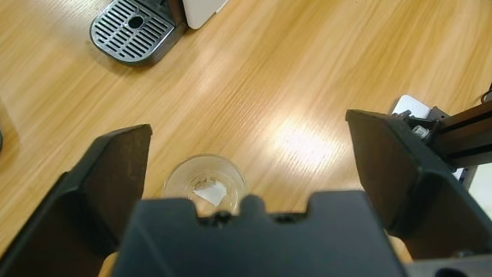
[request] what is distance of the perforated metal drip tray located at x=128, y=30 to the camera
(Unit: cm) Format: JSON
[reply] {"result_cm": 30.6}
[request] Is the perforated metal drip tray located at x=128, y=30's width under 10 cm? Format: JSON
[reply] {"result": true}
